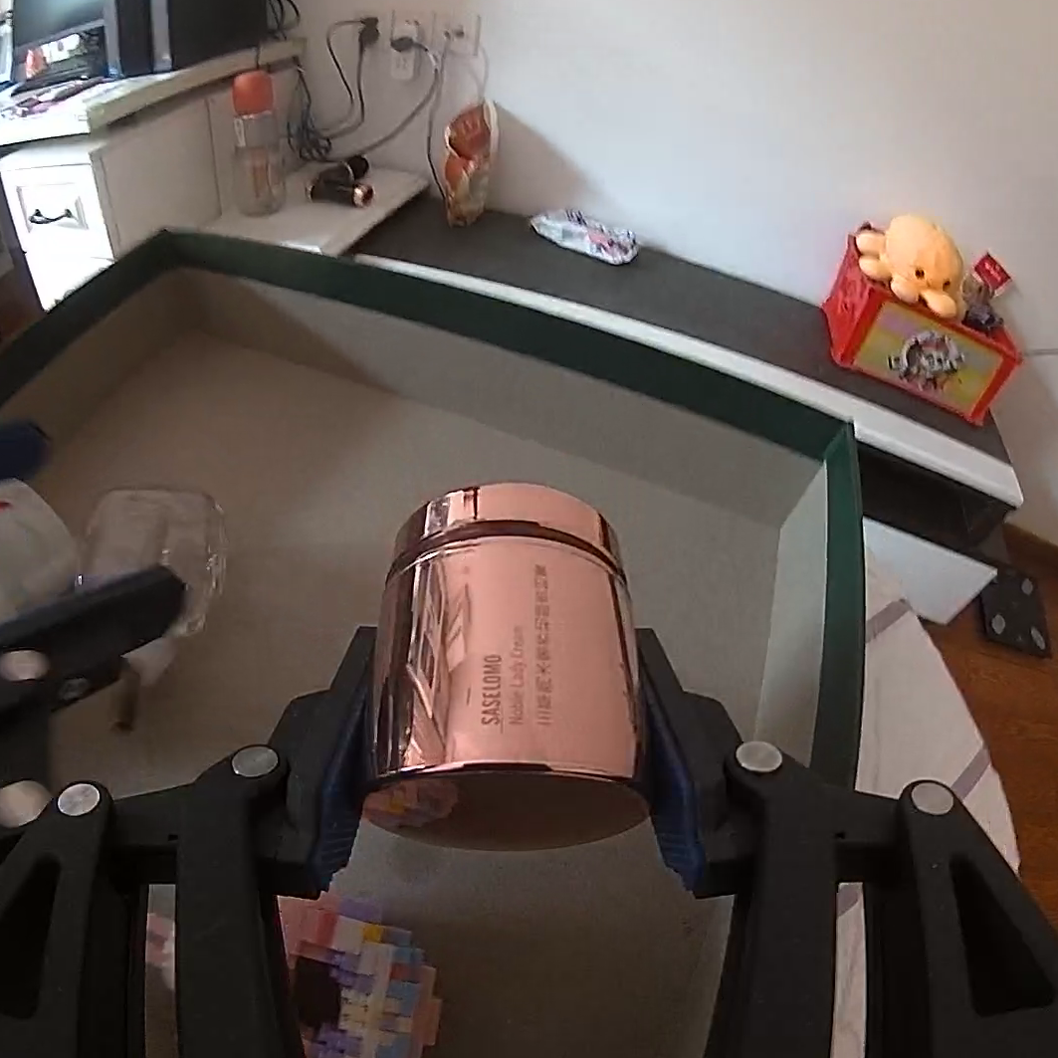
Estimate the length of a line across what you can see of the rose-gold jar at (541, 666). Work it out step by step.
True span ≈ 4.2 cm
Opposite edges: (372, 663), (640, 668)
Apparent span = √((640 − 372)² + (668 − 663)²) = 268 px
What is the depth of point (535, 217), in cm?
106.2
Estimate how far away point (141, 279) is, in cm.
21.6
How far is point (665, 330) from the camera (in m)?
0.870
